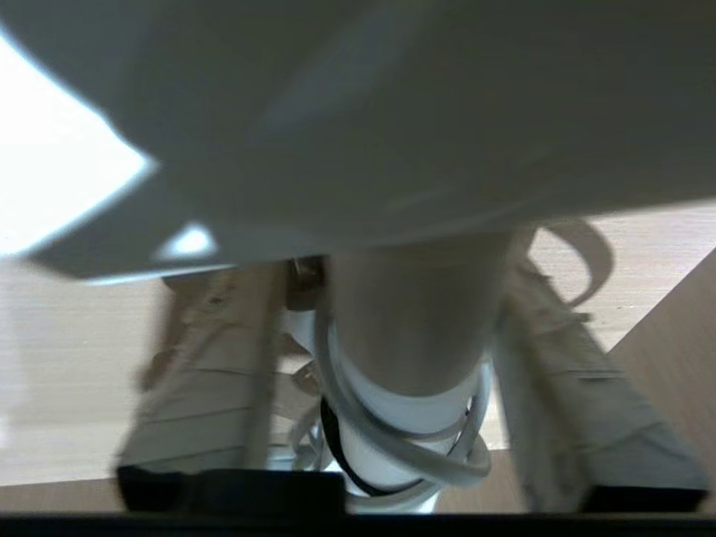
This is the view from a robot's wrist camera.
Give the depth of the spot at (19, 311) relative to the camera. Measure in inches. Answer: 5.5 in
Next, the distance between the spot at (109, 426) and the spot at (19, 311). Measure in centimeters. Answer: 8.2 cm
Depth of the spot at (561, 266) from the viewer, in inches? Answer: 6.7 in
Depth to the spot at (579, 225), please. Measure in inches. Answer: 6.2 in
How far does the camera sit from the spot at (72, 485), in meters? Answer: 0.236 m
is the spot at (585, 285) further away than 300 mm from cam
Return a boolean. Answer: false
